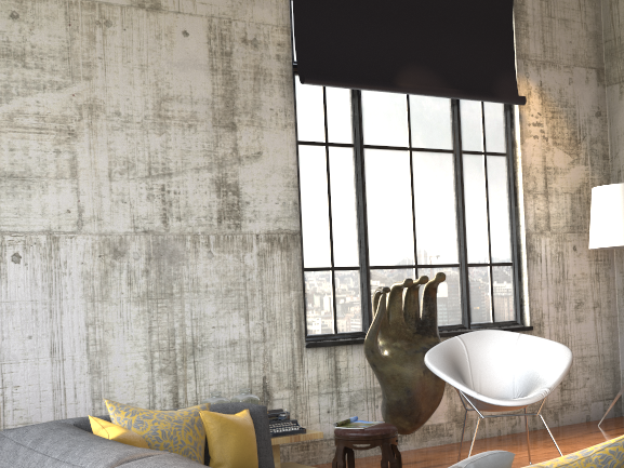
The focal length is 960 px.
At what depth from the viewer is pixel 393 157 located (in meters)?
8.39

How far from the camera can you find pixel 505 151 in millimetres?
9145

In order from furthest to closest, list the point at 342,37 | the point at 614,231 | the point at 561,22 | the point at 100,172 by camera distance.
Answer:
1. the point at 561,22
2. the point at 614,231
3. the point at 342,37
4. the point at 100,172

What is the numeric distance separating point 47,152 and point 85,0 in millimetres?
1143

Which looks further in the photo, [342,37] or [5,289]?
[342,37]

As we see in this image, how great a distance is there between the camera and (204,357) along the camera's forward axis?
7.12 metres

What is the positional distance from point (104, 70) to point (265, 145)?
4.55 feet

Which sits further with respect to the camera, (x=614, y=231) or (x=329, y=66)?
(x=614, y=231)

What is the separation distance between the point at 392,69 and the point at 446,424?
311 cm

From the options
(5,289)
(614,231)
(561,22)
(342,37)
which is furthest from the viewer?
(561,22)

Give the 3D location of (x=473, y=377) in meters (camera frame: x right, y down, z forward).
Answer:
(1.18, 1.06, 7.01)

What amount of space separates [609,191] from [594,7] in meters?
2.19

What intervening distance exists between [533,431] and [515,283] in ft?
4.56

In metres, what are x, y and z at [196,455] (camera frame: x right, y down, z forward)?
(-0.50, 0.96, 4.09)

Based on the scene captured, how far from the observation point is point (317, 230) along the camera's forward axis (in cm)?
789

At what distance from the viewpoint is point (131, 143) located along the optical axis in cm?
695

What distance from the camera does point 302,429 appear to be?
684cm

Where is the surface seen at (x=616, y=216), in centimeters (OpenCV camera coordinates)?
(275, -15, 870)

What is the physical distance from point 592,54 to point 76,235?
18.7 feet

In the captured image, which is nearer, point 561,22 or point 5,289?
point 5,289

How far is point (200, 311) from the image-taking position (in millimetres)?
7135

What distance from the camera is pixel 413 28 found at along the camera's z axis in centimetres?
847

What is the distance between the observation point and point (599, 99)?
9.77 m
